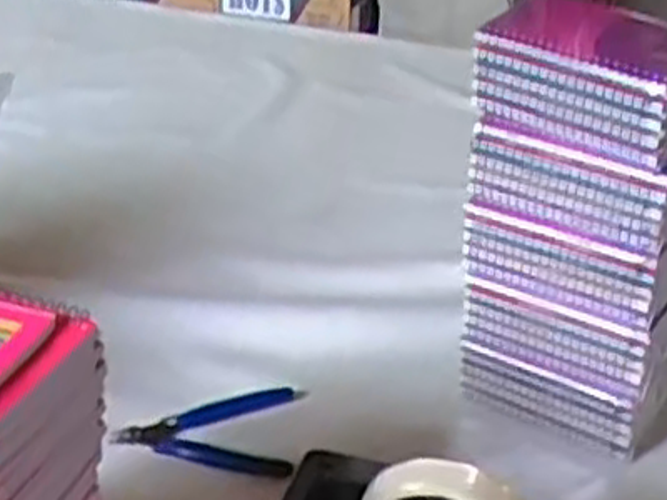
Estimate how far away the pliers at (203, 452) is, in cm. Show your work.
Edge pixels: (110, 436), (294, 466)
Physical size across the line of sight ≈ 12.7 cm
Size in pixels = √((294 - 110)² + (466 - 436)²) = 186 px
Focal length ≈ 1100 px
Depth = focal length · physical size / size in pixels = 1100 · 12.7 / 186 = 75.1 cm
